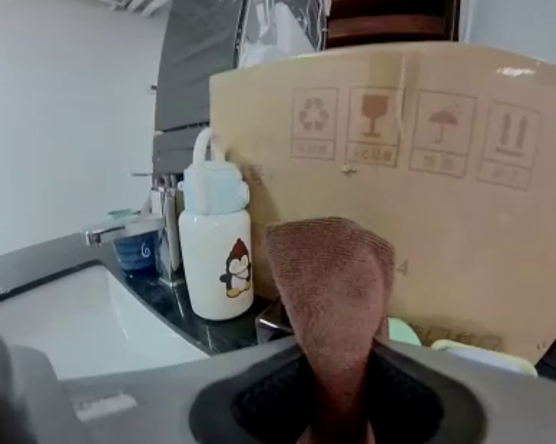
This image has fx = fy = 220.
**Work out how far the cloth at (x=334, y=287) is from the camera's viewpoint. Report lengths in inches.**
approx. 3.5 inches

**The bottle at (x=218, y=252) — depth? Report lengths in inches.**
approx. 9.7 inches

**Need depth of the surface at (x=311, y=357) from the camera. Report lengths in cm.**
approx. 8.4 centimeters

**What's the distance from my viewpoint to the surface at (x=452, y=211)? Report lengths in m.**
approx. 0.151 meters

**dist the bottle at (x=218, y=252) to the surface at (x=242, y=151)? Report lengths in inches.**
approx. 5.0 inches

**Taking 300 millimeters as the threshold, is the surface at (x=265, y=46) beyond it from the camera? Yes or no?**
yes

